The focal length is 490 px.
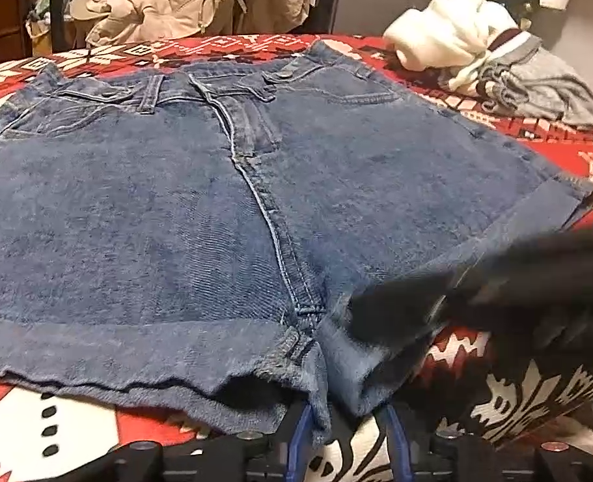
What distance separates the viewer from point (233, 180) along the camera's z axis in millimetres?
297

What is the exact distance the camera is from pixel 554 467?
7.5 cm

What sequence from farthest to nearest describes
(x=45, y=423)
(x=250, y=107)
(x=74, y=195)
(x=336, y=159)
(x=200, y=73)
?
(x=200, y=73)
(x=250, y=107)
(x=336, y=159)
(x=74, y=195)
(x=45, y=423)

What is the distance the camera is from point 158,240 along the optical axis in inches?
10.13

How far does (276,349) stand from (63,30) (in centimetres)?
163.3

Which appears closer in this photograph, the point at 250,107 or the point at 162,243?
the point at 162,243

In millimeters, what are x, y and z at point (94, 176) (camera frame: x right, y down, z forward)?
(-132, -45, 294)

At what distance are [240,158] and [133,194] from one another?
7.6 centimetres

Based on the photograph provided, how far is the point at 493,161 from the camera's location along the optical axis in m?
0.37

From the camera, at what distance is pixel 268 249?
0.819 ft

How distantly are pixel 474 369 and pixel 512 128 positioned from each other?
33.2 centimetres

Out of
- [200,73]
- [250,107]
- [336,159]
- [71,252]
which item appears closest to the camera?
[71,252]

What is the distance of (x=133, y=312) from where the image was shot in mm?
219

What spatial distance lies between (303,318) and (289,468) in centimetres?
11.3

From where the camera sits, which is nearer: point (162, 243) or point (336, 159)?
point (162, 243)

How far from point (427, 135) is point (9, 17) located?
168.3 cm

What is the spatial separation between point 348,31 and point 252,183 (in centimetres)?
152.6

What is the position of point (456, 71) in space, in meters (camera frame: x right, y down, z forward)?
(0.174, -0.195, 0.502)

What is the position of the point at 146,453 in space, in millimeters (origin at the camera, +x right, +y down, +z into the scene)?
(-32, 43, 91)

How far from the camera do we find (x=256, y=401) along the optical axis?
184mm

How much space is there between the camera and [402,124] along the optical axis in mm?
396

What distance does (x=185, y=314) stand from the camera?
0.22 metres

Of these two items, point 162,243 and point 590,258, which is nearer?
point 590,258
